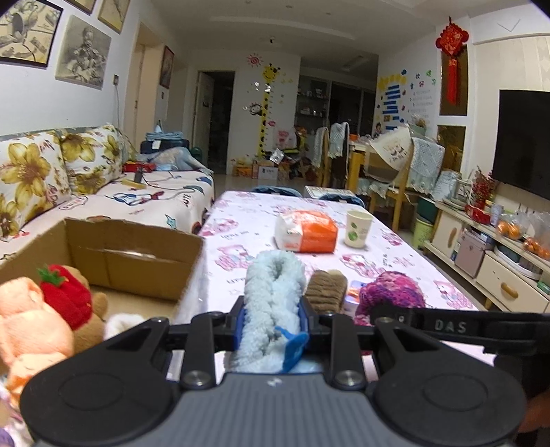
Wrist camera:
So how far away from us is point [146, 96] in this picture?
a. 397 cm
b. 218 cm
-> b
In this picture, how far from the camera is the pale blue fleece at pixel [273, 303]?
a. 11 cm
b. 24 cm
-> a
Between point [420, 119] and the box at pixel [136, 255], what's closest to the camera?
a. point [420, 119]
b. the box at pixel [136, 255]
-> b
